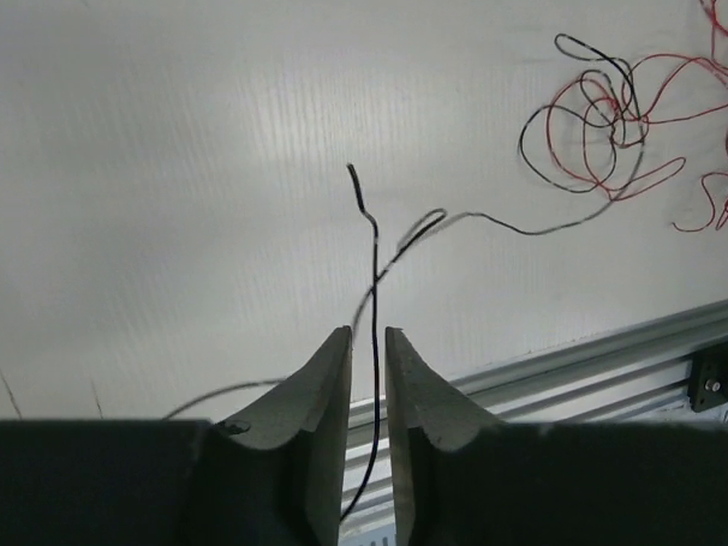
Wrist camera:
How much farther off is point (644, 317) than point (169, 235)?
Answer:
14.7 cm
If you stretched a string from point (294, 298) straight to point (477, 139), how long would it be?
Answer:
16.0 cm
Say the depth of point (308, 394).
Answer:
8.9 cm
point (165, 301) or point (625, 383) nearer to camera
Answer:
point (165, 301)
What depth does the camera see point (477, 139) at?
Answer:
31.3 cm
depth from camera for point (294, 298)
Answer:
30.9 cm
